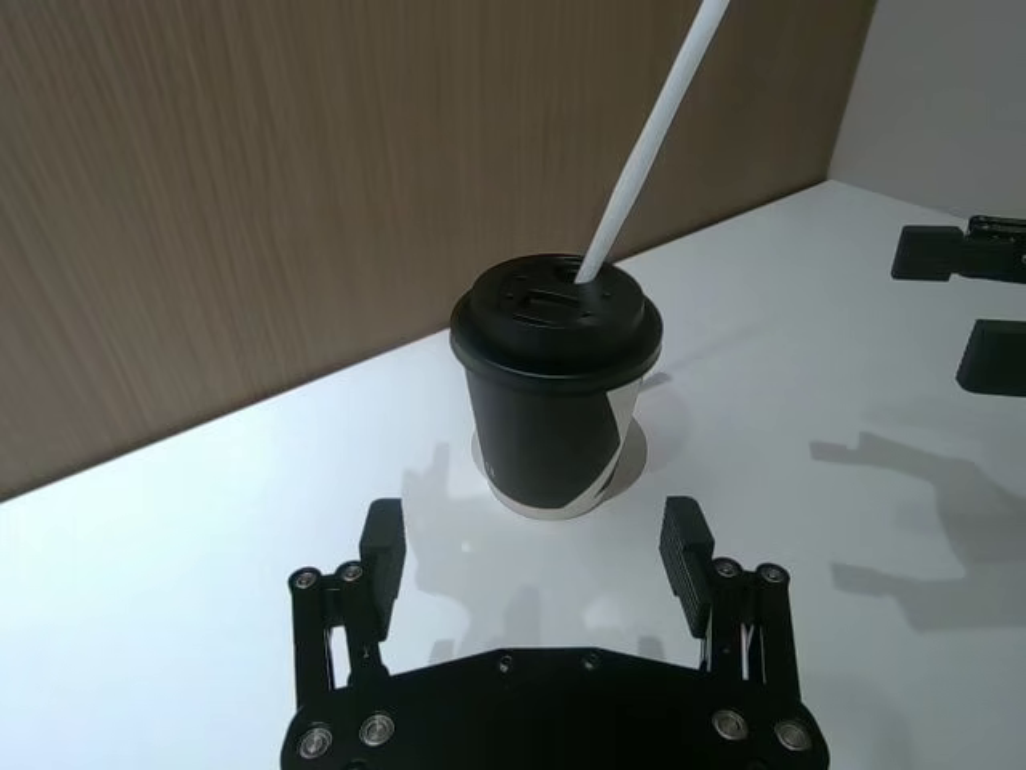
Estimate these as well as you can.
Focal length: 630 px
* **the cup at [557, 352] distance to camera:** 24.3 centimetres.
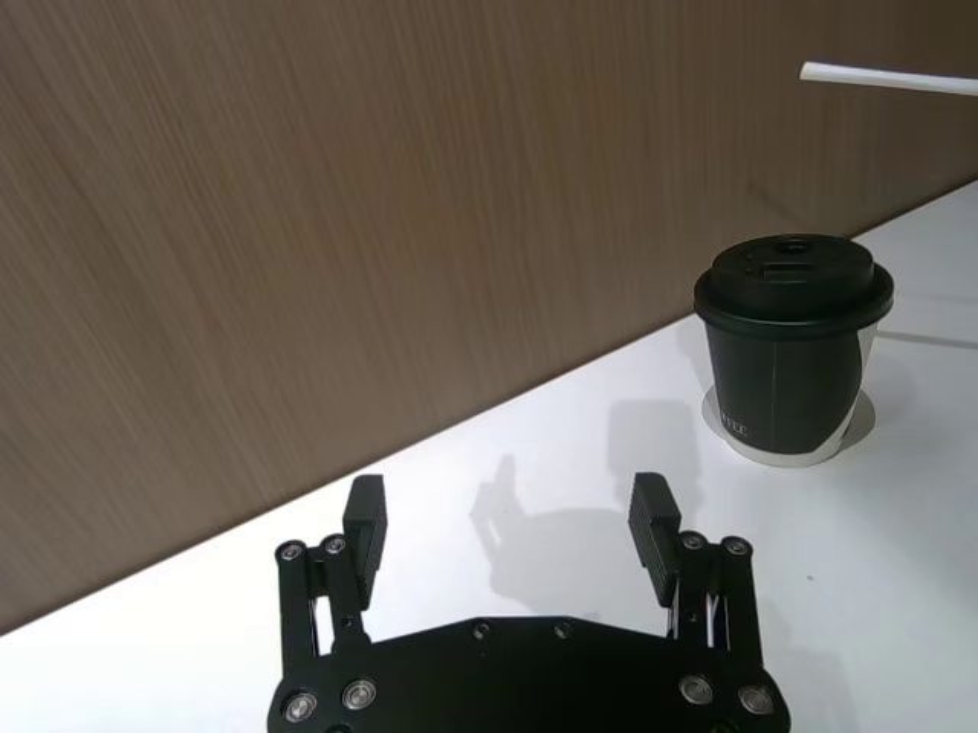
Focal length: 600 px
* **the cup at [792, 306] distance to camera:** 27.1 centimetres.
